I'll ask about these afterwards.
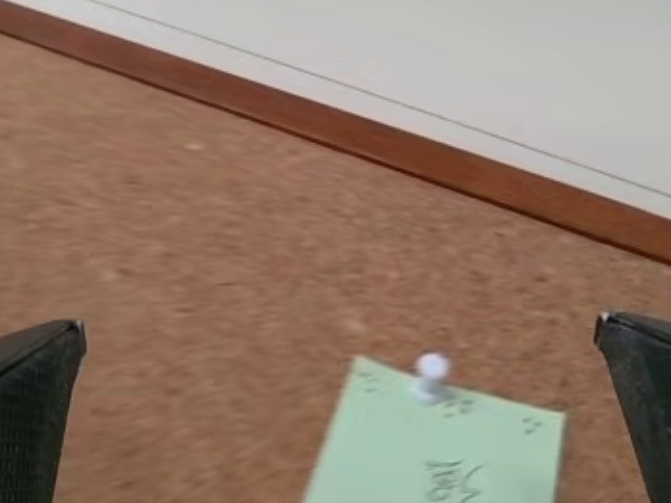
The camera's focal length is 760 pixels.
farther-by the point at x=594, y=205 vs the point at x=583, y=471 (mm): 58
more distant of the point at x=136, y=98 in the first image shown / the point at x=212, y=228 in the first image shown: point at x=136, y=98 in the first image shown
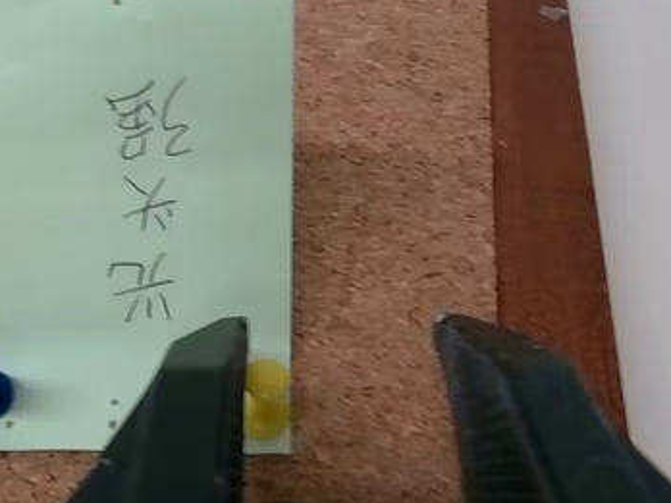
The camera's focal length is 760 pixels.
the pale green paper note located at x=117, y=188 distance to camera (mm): 113
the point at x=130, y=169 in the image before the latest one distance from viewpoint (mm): 230
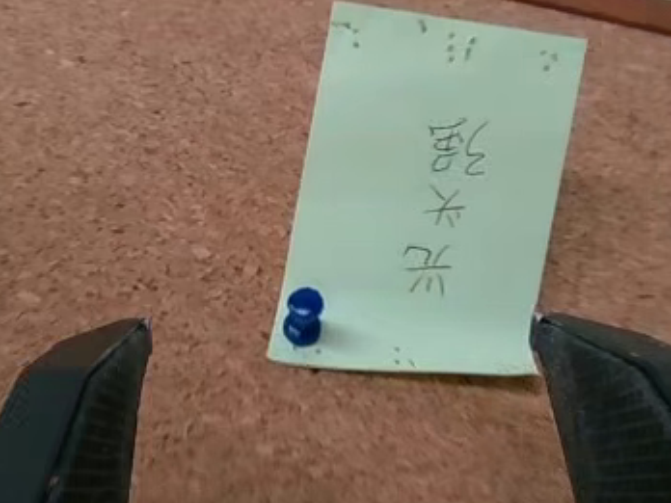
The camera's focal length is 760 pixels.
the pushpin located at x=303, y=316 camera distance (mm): 141
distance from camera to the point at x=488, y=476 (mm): 133
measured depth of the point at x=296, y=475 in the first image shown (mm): 164
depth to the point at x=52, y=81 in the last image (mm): 189
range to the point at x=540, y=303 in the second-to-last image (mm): 126
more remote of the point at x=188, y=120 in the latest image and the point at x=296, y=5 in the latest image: point at x=296, y=5 in the latest image
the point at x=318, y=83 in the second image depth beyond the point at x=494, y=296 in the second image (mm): 32
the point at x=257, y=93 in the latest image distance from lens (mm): 194
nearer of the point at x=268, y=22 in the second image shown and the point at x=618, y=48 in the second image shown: point at x=268, y=22 in the second image shown
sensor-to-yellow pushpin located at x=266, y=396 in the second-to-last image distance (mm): 103
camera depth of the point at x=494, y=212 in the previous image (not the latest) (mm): 140
